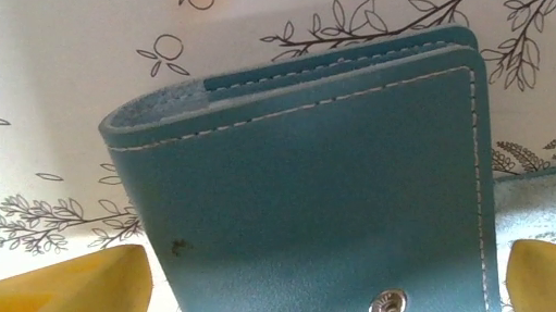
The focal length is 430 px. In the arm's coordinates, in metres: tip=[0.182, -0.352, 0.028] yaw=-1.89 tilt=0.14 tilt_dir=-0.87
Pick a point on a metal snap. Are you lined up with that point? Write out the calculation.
Metal snap: pixel (387, 307)
Going straight down, the gripper lands at: (328, 261)
Error right in the picture ≈ 0.012 m
Error up in the picture ≈ -0.007 m
Picture right, in the arm's axes = (cos(yaw), sin(yaw)) = (cos(-1.89), sin(-1.89)) = (-0.314, -0.949)
Picture up, in the arm's axes = (-sin(yaw), cos(yaw)) = (0.949, -0.314)
Move = error right × picture right + error up × picture up = 0.012 × (-0.314, -0.949) + (-0.007) × (0.949, -0.314) = (-0.010, -0.009) m
Target = tip + move = (0.182, -0.352) + (-0.010, -0.009) = (0.172, -0.361) m
Length of the move = √((-0.010)² + (-0.009)²) = 0.013 m
Lined up (within 0.02 m)? 0.013 < 0.02, so yes
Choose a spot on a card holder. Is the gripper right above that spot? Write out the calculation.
Card holder: pixel (310, 192)
Going straight down, the gripper lands at: (328, 261)
Error right in the picture ≈ -0.003 m
Error up in the picture ≈ 0.023 m
Picture right, in the arm's axes = (cos(yaw), sin(yaw)) = (cos(-1.89), sin(-1.89)) = (-0.314, -0.949)
Picture up, in the arm's axes = (-sin(yaw), cos(yaw)) = (0.949, -0.314)
Move = error right × picture right + error up × picture up = -0.003 × (-0.314, -0.949) + 0.023 × (0.949, -0.314) = (0.023, -0.004) m
Target = tip + move = (0.182, -0.352) + (0.023, -0.004) = (0.205, -0.356) m
Length of the move = √(0.023² + (-0.004)²) = 0.023 m
Lined up (within 0.02 m)? 0.023 ≥ 0.02, so no
